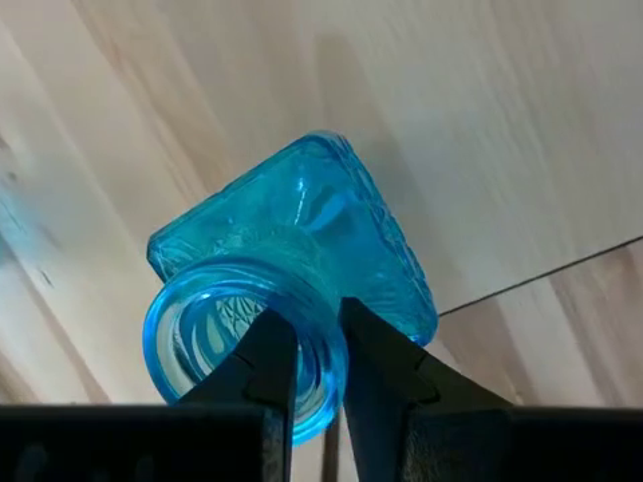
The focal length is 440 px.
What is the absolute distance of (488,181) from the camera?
0.683 ft

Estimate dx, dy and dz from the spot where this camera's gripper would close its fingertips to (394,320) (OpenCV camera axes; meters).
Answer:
(0.020, 0.002, 0.014)

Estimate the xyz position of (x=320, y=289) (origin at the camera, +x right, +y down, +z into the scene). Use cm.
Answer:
(0.0, 1.1, 10.1)

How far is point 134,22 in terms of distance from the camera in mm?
239

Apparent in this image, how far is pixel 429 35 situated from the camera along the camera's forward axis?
193 millimetres

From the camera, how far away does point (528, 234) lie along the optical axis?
0.698 feet

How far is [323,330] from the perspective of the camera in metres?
0.092

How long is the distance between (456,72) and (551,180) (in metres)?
0.065

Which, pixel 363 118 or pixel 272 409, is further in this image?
pixel 363 118

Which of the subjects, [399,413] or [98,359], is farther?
[98,359]

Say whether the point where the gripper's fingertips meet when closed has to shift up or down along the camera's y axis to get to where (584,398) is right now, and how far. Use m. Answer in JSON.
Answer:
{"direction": "down", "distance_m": 0.078}

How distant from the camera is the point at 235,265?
9.8cm

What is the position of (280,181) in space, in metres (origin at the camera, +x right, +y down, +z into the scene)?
(-0.012, -0.017, 0.123)

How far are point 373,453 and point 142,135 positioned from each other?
0.238m

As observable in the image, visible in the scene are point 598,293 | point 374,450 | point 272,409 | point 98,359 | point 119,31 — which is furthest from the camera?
point 98,359

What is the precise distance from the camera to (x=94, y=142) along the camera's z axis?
10.25 inches

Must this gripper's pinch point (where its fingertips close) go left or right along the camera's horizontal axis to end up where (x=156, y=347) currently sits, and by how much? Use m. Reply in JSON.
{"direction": "left", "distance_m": 0.040}

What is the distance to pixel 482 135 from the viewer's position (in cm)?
20.3

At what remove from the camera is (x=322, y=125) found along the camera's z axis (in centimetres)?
20.7

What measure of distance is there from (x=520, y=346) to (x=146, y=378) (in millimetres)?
253

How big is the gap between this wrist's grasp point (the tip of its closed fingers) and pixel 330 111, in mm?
124

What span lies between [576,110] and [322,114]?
11.0cm

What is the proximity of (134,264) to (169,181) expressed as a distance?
6.4 cm

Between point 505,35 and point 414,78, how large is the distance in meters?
0.040

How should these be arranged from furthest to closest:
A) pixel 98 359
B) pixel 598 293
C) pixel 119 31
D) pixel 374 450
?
pixel 98 359 > pixel 598 293 > pixel 119 31 > pixel 374 450

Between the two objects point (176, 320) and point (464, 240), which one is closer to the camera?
point (176, 320)

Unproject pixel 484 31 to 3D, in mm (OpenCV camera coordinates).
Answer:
(69, -89, 192)
